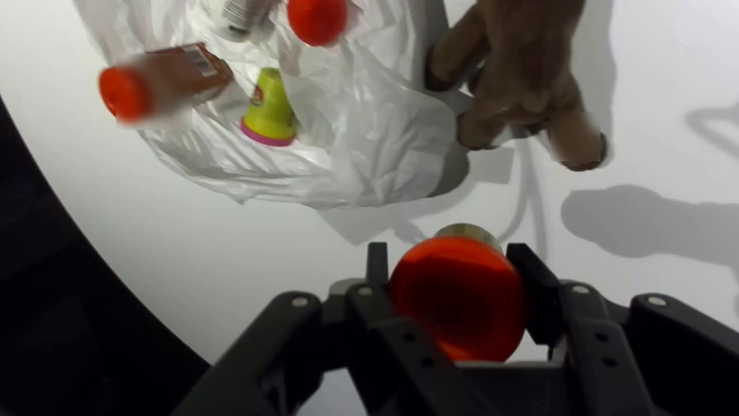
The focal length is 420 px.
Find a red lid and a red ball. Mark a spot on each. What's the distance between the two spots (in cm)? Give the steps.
Red lid: pixel (455, 282), depth ≈ 14.3 cm
Red ball: pixel (316, 16), depth ≈ 29.0 cm
Offset across the image ≈ 17.0 cm
Depth offset = 29.0 - 14.3 = 14.7 cm
Distance = √(offset across the image² + depth offset²) = √(17.0² + 14.7²) = 22.5 cm
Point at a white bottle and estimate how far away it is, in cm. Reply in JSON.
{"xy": [234, 16], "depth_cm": 32.8}
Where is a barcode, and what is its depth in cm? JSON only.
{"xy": [201, 62], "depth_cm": 37.7}
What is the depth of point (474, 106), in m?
0.256
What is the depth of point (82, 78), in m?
0.511
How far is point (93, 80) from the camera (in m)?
0.504
